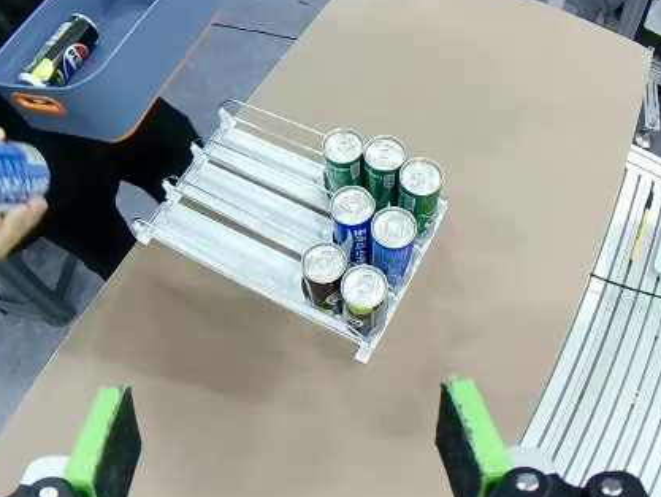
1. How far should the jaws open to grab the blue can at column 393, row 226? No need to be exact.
44mm
